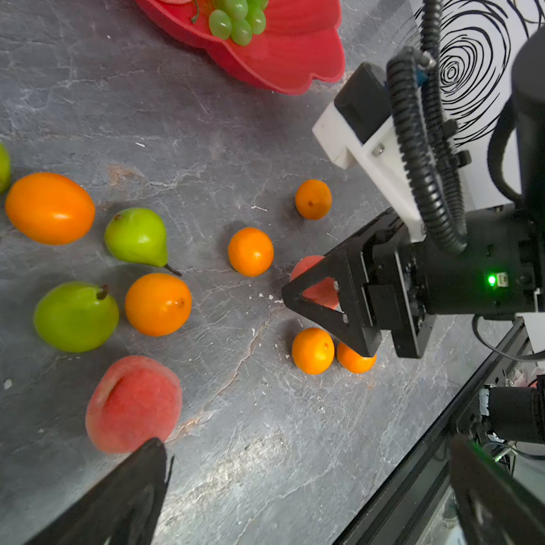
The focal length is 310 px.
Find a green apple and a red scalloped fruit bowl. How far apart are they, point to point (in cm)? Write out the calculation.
Green apple: pixel (77, 311), depth ≈ 13.4 cm
Red scalloped fruit bowl: pixel (295, 53), depth ≈ 30.4 cm
Gap across the image ≈ 23.9 cm
Depth gap = 30.4 − 13.4 = 17.0 cm
Straight-line distance = √(gap across the image² + depth gap²) = √(23.9² + 17.0²) = 29.3 cm
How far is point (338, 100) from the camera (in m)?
0.17
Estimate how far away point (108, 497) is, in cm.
6.9
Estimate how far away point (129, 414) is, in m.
0.13
